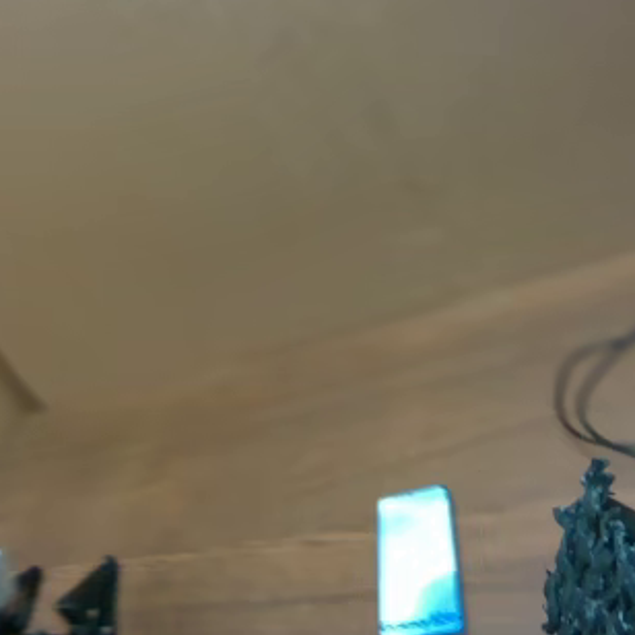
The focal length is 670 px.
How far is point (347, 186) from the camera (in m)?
0.92
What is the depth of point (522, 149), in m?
0.83
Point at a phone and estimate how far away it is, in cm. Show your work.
Location: (421, 603)
Edge pixels: (378, 569), (456, 562)
Apparent size = sqrt((456 - 378)**2 + (569 - 562)**2) = 78 px
True size ~ 7.4 cm
Distance = focal length * true size / apparent size = 670 * 7.4 / 78 = 63.6 cm
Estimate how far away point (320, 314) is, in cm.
103.5
